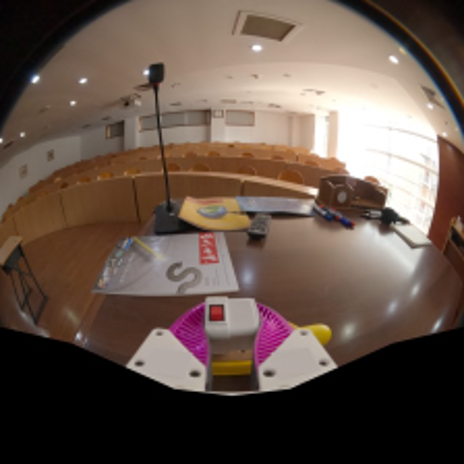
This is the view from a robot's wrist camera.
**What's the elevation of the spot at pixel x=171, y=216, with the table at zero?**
2.8 cm

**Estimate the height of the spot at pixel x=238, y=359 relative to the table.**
3.7 cm

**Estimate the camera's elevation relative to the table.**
22.6 cm

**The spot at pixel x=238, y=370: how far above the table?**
2.0 cm

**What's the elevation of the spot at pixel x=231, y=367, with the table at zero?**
3.0 cm

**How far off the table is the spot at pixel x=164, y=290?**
0.0 cm

